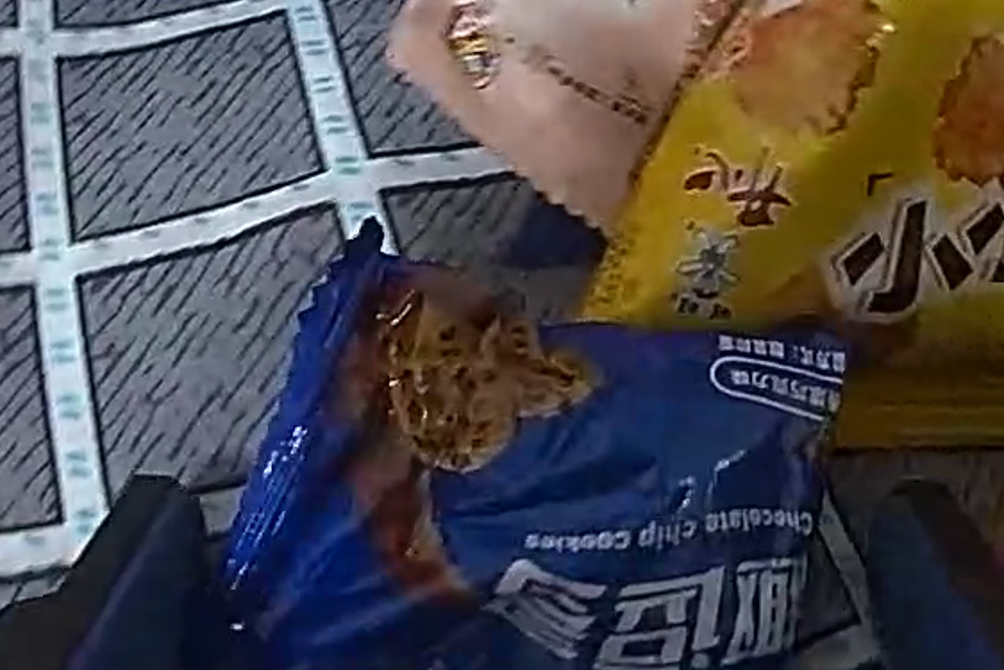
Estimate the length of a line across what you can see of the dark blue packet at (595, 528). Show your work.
True size ≈ 5.5 cm
Endpoints: (261, 451), (805, 577)
Apparent size = √((805 - 261)² + (577 - 451)²) = 558 px
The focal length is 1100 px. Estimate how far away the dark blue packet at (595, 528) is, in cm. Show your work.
Distance from the camera = focal length · true size / apparent size = 1100 · 5.5 / 558 = 10.8 cm
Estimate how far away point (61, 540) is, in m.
0.115
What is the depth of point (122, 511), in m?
0.098
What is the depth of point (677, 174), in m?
0.121
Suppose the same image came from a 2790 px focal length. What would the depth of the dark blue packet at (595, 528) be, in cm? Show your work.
Distance from the camera = focal length · true size / apparent size = 2790 · 5.5 / 558 = 27.5 cm
